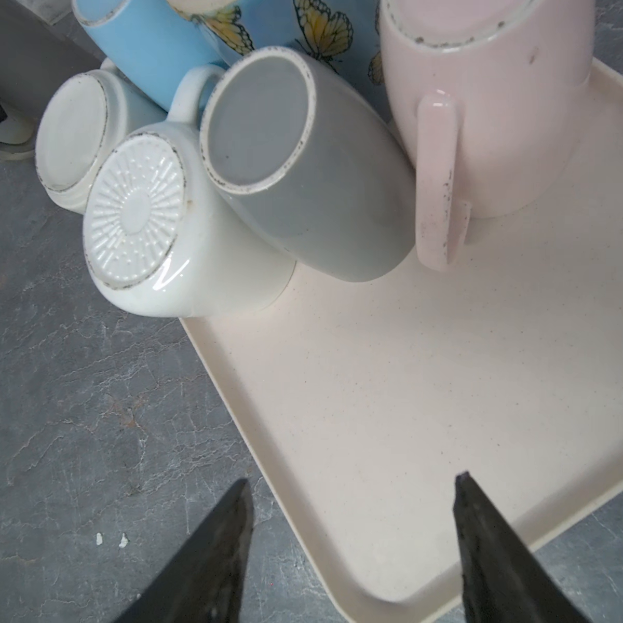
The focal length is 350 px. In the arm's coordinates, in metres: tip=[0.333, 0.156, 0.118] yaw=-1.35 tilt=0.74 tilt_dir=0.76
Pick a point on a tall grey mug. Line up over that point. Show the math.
Tall grey mug: pixel (307, 163)
Where the gripper would land: (431, 433)
Gap right in the picture ~ -0.018 m
Gap up in the picture ~ 0.098 m
Picture right, in the arm's axes = (cos(yaw), sin(yaw)) = (cos(-1.35), sin(-1.35)) = (0.219, -0.976)
Picture up, in the arm's axes = (-sin(yaw), cos(yaw)) = (0.976, 0.219)
Move = gap right * picture right + gap up * picture up = -0.018 * (0.219, -0.976) + 0.098 * (0.976, 0.219) = (0.092, 0.039) m
Target = tip + move = (0.333, 0.156) + (0.092, 0.039) = (0.425, 0.195) m
Length of the move = sqrt(0.092**2 + 0.039**2) = 0.100 m
Lined up already (within 0.02 m)? 0.100 >= 0.02, so no
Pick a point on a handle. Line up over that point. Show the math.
Handle: pixel (442, 215)
Where the gripper would land: (431, 433)
Gap right in the picture ~ 0.019 m
Gap up in the picture ~ 0.090 m
Picture right, in the arm's axes = (cos(yaw), sin(yaw)) = (cos(-1.35), sin(-1.35)) = (0.219, -0.976)
Picture up, in the arm's axes = (-sin(yaw), cos(yaw)) = (0.976, 0.219)
Move = gap right * picture right + gap up * picture up = 0.019 * (0.219, -0.976) + 0.090 * (0.976, 0.219) = (0.092, 0.001) m
Target = tip + move = (0.333, 0.156) + (0.092, 0.001) = (0.425, 0.157) m
Length of the move = sqrt(0.092**2 + 0.001**2) = 0.092 m
Lined up already (within 0.02 m)? 0.092 >= 0.02, so no
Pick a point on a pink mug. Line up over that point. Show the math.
Pink mug: pixel (487, 63)
Where the gripper would land: (431, 433)
Gap right in the picture ~ 0.040 m
Gap up in the picture ~ 0.114 m
Picture right, in the arm's axes = (cos(yaw), sin(yaw)) = (cos(-1.35), sin(-1.35)) = (0.219, -0.976)
Picture up, in the arm's axes = (-sin(yaw), cos(yaw)) = (0.976, 0.219)
Move = gap right * picture right + gap up * picture up = 0.040 * (0.219, -0.976) + 0.114 * (0.976, 0.219) = (0.120, -0.014) m
Target = tip + move = (0.333, 0.156) + (0.120, -0.014) = (0.453, 0.142) m
Length of the move = sqrt(0.120**2 + (-0.014)**2) = 0.121 m
Lined up already (within 0.02 m)? 0.121 >= 0.02, so no
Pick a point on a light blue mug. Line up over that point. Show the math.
Light blue mug: pixel (154, 46)
Where the gripper would land: (431, 433)
Gap right in the picture ~ -0.112 m
Gap up in the picture ~ 0.179 m
Picture right, in the arm's axes = (cos(yaw), sin(yaw)) = (cos(-1.35), sin(-1.35)) = (0.219, -0.976)
Picture up, in the arm's axes = (-sin(yaw), cos(yaw)) = (0.976, 0.219)
Move = gap right * picture right + gap up * picture up = -0.112 * (0.219, -0.976) + 0.179 * (0.976, 0.219) = (0.150, 0.149) m
Target = tip + move = (0.333, 0.156) + (0.150, 0.149) = (0.483, 0.305) m
Length of the move = sqrt(0.150**2 + 0.149**2) = 0.211 m
Lined up already (within 0.02 m)? 0.211 >= 0.02, so no
